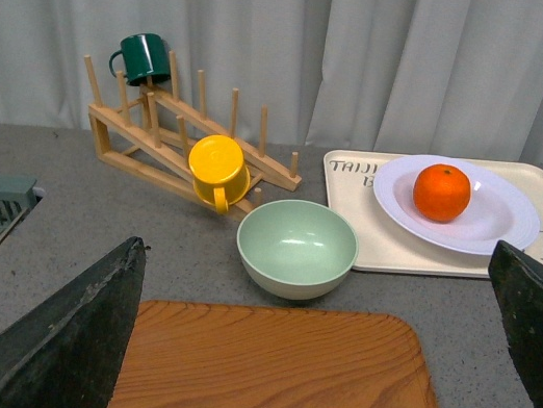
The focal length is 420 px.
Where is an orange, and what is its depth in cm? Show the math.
Pixel: (443, 190)
Endpoints: (414, 186), (469, 199)
Size in pixels = √((469 − 414)² + (199 − 186)²) = 57 px
Actual size ≈ 7.2 cm
Depth = focal length × actual size / size in pixels = 420 × 7.2 / 57 = 53.1 cm
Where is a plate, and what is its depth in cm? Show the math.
Pixel: (500, 212)
Endpoints: (375, 179), (537, 230)
Size in pixels = √((537 − 375)² + (230 − 179)²) = 170 px
Actual size ≈ 22.8 cm
Depth = focal length × actual size / size in pixels = 420 × 22.8 / 170 = 56.3 cm
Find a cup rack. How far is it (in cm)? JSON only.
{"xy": [158, 144], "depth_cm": 59.7}
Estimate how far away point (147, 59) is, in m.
0.657
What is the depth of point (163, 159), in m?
0.590
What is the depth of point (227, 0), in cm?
63.5
